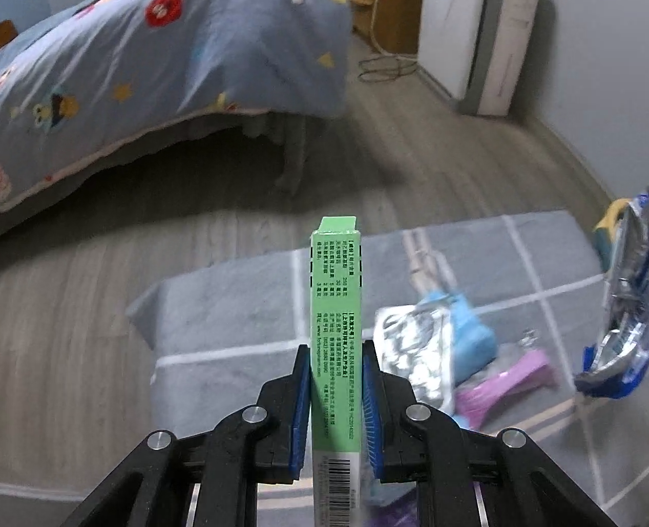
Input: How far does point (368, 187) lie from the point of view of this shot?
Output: 70.2 centimeters.
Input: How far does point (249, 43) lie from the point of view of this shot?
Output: 43.6 centimeters.
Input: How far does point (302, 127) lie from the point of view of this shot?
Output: 62.9 centimeters.
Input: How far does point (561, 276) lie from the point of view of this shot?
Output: 28.2 centimeters.
